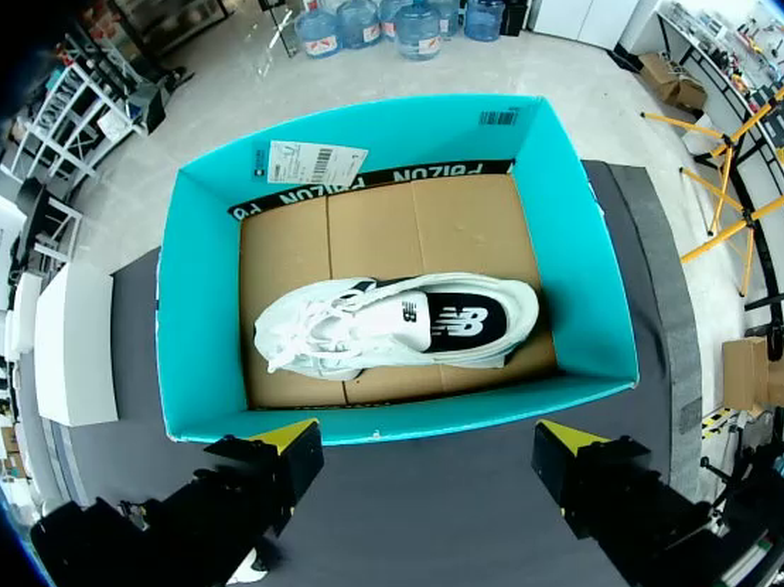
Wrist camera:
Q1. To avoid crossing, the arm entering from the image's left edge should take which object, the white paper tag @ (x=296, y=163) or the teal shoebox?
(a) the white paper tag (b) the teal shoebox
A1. a

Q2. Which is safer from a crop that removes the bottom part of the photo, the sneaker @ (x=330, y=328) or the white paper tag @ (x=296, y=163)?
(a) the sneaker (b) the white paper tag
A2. b

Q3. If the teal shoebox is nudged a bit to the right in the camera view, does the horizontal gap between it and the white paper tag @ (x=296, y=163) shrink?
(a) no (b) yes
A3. a

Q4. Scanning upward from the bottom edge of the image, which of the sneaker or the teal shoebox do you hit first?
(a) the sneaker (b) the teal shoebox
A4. a

